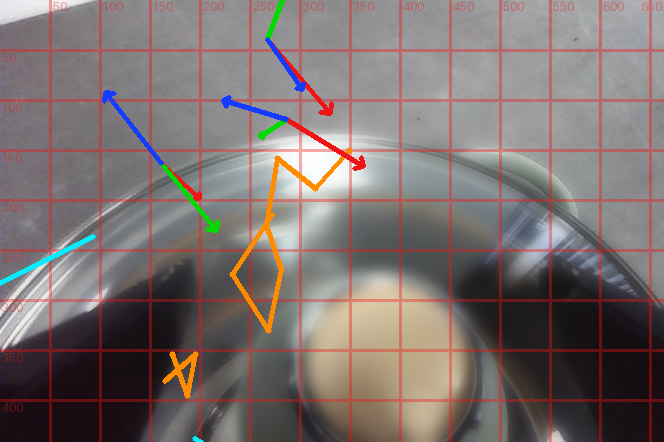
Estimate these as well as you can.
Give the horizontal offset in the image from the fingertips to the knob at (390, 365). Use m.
My estimate is 0.005m right.

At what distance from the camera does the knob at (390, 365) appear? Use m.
Approximately 0.118m.

